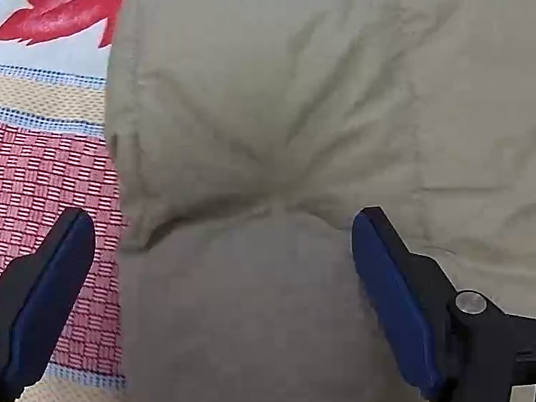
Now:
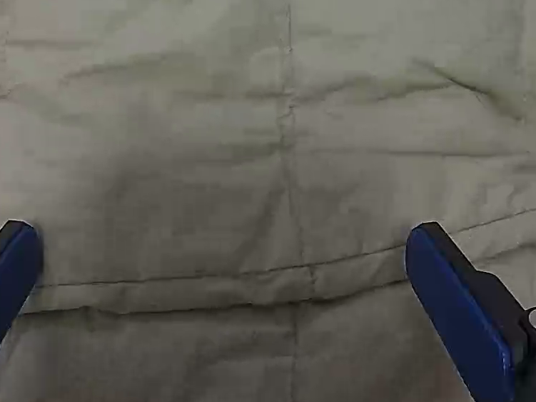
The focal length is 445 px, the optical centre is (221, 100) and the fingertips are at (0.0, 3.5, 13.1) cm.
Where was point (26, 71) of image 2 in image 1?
[455, 219]
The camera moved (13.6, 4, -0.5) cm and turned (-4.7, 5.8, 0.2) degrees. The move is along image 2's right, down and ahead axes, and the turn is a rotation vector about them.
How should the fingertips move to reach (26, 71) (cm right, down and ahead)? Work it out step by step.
In image 1: (455, 219)
Lens distortion: too large to triangulate
Depth: about 13.8 cm
Right of the camera: about -6.5 cm
Down from the camera: about -1.0 cm
Offset = (right, down, depth) - fingertips = (-6.5, -1.0, 13.8) - (0.0, 3.5, 13.1) = (-6.5, -4.5, 0.7) cm
Between the fingers? no
